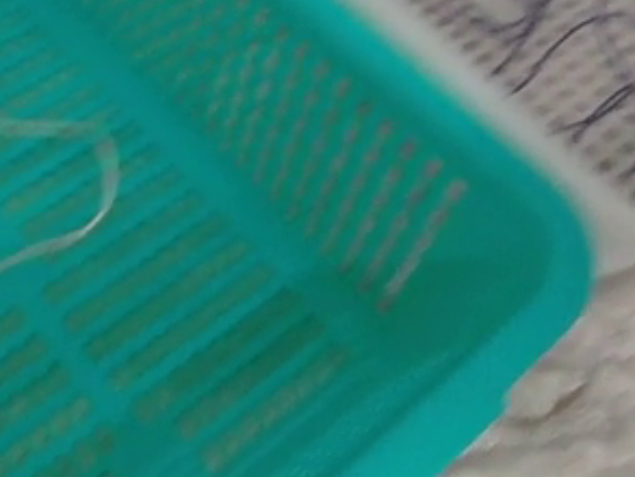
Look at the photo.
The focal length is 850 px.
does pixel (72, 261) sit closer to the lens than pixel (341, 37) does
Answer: no
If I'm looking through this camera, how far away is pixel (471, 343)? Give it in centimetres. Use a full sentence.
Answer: From where the picture was taken, pixel (471, 343) is about 24.6cm away.
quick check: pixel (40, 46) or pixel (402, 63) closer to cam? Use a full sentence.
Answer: When pixel (40, 46) and pixel (402, 63) are compared by distance to the camera, the closer is pixel (402, 63).
